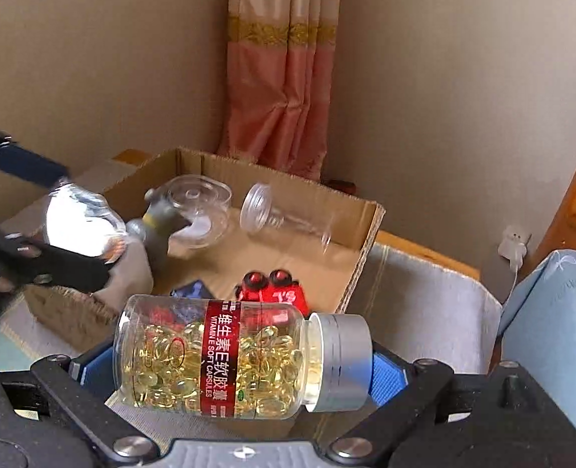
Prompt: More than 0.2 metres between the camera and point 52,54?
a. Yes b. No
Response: a

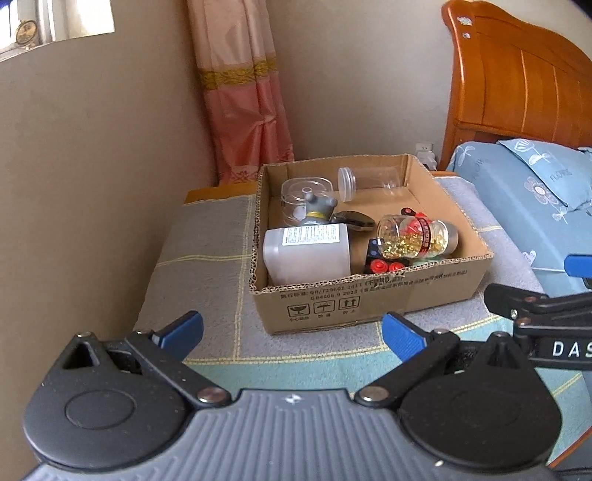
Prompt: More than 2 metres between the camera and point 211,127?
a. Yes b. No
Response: b

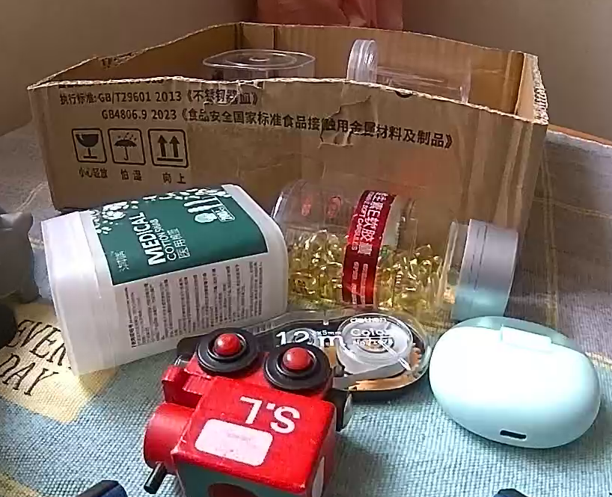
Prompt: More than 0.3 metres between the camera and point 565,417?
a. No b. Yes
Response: a

